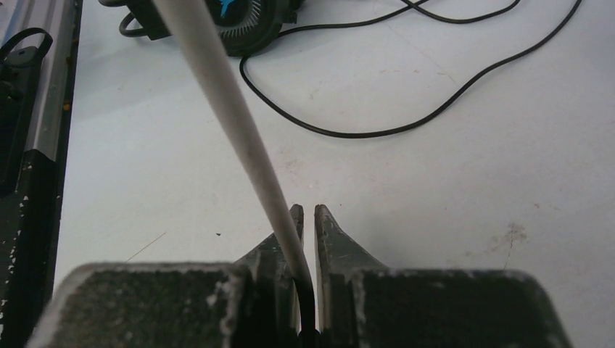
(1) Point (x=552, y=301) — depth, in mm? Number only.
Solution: 154
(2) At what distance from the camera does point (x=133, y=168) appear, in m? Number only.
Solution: 0.236
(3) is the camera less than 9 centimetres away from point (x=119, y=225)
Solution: No.
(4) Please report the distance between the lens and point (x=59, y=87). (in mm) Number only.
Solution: 318
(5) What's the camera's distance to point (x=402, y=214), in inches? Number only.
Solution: 7.4
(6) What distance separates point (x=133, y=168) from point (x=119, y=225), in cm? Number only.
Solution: 4.7
